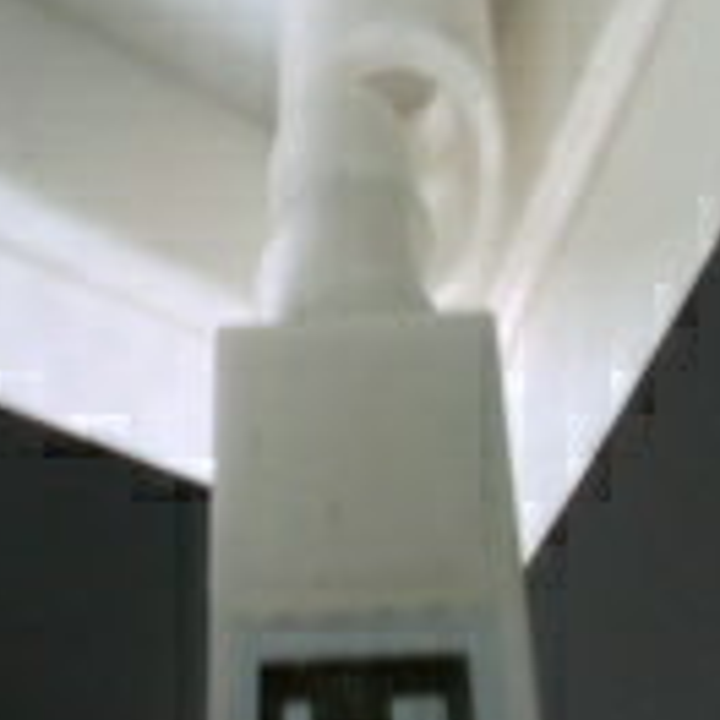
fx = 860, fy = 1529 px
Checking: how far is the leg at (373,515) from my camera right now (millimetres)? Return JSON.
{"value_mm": 78}

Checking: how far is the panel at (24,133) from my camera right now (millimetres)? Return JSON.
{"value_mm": 127}

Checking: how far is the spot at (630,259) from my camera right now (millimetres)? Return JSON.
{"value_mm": 133}

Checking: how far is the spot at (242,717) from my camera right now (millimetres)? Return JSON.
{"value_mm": 73}

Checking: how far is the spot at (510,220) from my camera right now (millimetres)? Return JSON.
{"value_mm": 134}

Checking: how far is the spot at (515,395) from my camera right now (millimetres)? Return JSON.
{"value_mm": 145}

